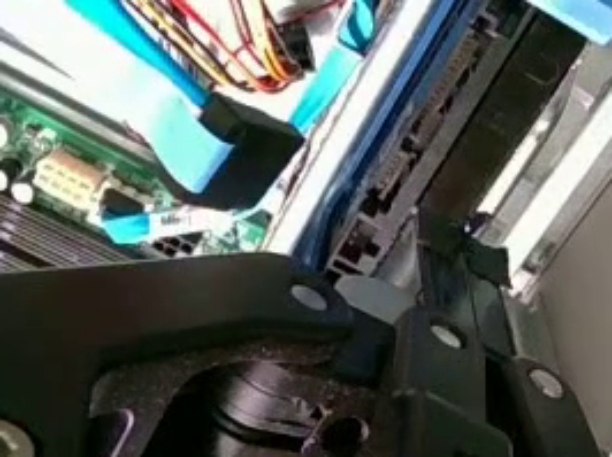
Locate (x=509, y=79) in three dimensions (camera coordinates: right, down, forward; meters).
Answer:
(0.036, -0.026, 0.160)

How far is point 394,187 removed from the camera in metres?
0.17

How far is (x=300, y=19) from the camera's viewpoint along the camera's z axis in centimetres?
30.0

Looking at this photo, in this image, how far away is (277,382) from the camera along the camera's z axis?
0.356 ft

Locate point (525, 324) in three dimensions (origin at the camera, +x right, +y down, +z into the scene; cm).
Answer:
(3.5, 1.5, 14.2)

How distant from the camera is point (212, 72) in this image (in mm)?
254

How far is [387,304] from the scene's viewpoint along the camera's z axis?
0.13m

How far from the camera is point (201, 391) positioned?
10.9cm

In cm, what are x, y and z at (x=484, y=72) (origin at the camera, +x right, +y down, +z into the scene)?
(3.1, -2.7, 16.0)

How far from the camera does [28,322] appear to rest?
8.6cm

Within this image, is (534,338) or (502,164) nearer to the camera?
(534,338)

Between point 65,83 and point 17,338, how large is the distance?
0.25 metres

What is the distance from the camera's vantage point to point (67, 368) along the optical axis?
8.3 cm

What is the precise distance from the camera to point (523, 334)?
5.51 inches

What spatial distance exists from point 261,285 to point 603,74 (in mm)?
84

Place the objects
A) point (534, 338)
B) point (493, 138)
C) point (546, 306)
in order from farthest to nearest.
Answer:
point (546, 306), point (493, 138), point (534, 338)

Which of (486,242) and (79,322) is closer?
(79,322)

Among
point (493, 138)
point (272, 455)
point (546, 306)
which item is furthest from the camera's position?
point (546, 306)

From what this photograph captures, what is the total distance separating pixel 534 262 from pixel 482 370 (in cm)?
22.7

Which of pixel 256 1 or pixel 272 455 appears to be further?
pixel 256 1
